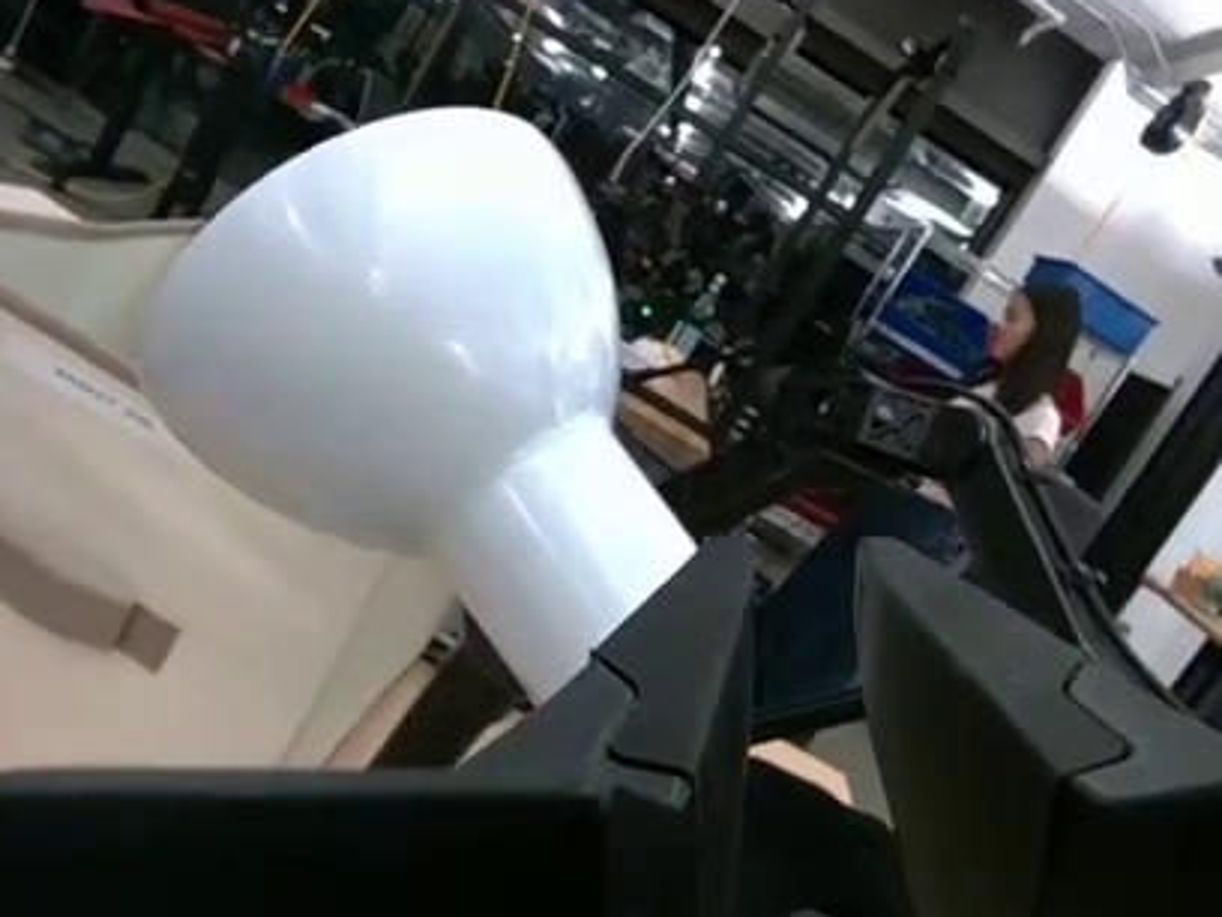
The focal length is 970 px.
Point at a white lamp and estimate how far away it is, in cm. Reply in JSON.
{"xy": [384, 379], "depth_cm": 22.1}
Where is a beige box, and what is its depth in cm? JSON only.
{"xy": [19, 573], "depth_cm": 42.6}
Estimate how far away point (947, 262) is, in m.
5.373
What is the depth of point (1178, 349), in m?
5.185
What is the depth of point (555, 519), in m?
0.235
